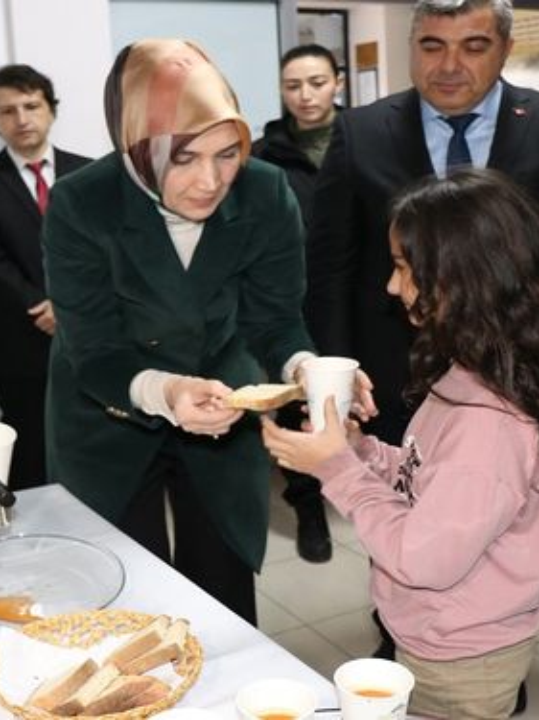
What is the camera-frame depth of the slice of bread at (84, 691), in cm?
88.8
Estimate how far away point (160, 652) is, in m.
0.950
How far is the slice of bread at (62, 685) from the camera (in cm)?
90.5
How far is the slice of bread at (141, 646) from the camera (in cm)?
95.6
